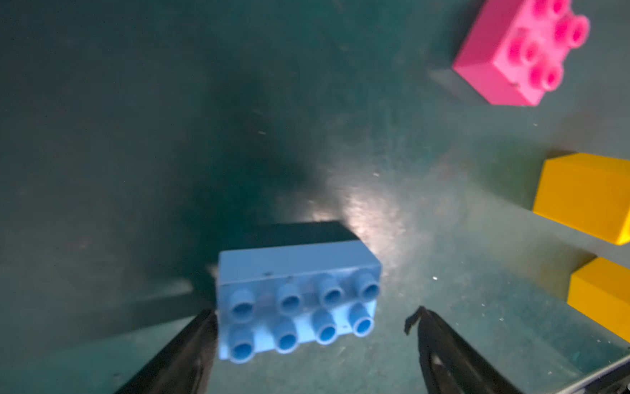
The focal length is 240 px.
distance between pixel [51, 122] and the blue brick at [296, 300] (mm)	87
pixel [259, 378] depth from viewpoint (mm)	121
the blue brick at [296, 300] range from camera (mm)	87
viewer distance to pixel [53, 378] (mm)	90
how much farther pixel [159, 306] is than pixel [51, 122] (mm)	27
